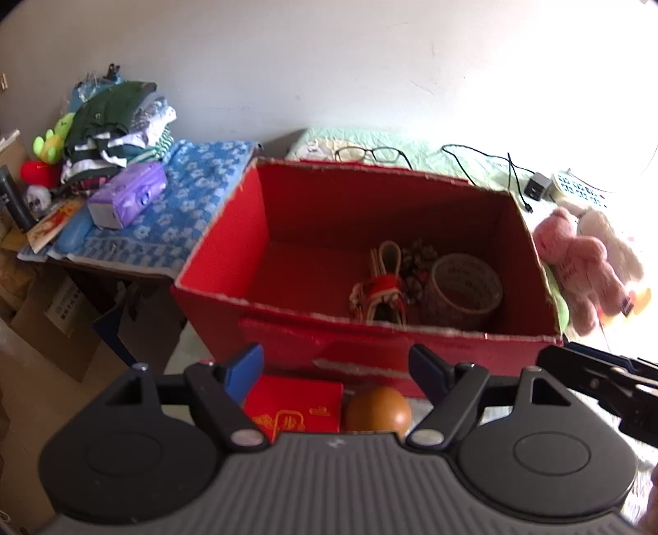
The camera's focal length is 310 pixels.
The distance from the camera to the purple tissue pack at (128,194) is 18 inches.
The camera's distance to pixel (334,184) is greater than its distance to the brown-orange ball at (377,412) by 4 inches.
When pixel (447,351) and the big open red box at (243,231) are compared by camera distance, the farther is the big open red box at (243,231).
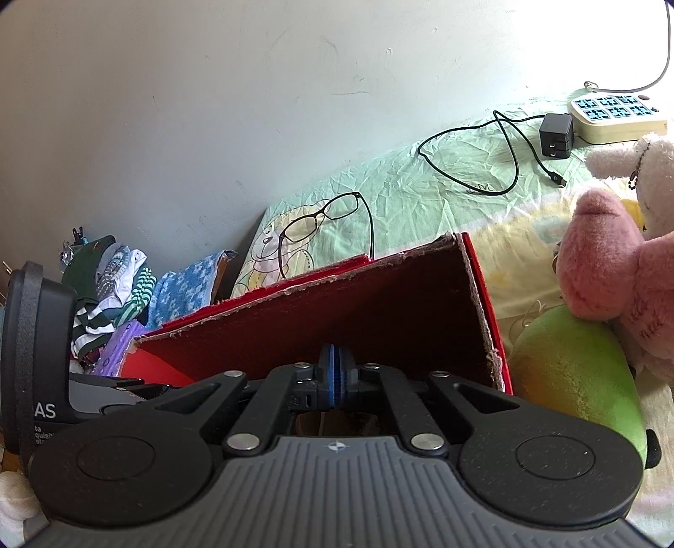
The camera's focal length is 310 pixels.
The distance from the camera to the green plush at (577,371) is 5 inches.
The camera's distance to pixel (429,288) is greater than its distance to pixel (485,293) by 2 inches.
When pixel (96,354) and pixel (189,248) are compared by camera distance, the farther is pixel (189,248).
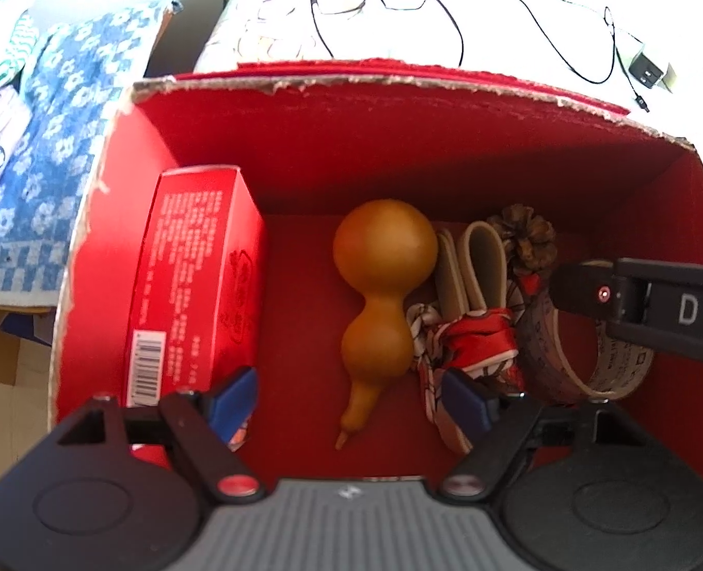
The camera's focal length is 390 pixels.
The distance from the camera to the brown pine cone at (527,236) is 9 inches.
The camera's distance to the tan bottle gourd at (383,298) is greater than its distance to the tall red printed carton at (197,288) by 2 inches.
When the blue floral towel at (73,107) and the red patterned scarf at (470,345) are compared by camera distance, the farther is the blue floral towel.
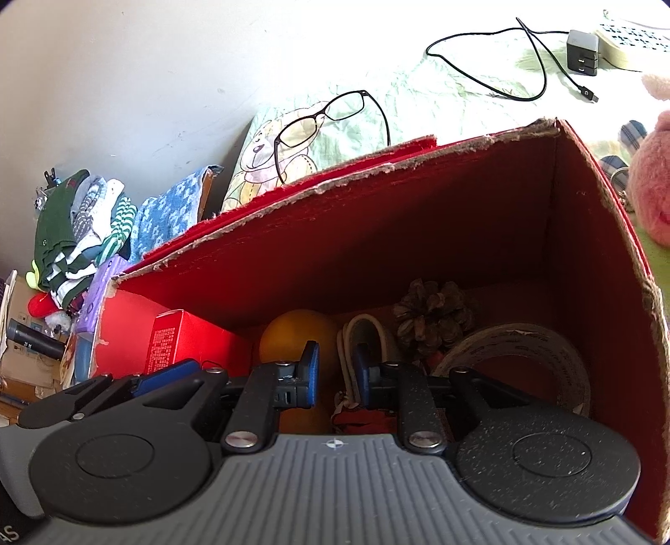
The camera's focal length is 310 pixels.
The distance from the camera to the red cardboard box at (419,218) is 6 inches.
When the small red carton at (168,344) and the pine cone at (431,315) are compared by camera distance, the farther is the small red carton.
